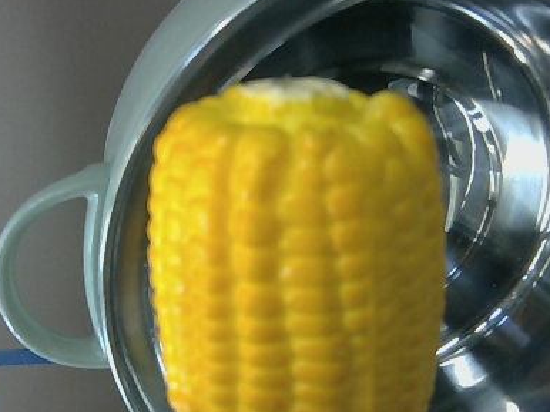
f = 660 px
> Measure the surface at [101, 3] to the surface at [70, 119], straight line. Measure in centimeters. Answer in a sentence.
The distance separating the surface at [101, 3] and the surface at [70, 119] is roughly 5.9 centimeters.
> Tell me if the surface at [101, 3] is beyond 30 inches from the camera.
No
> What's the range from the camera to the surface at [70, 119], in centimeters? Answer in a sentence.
The estimated depth of the surface at [70, 119] from the camera is 32.8 centimeters.
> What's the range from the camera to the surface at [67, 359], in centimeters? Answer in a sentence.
Looking through the camera, the surface at [67, 359] is about 24.2 centimeters away.
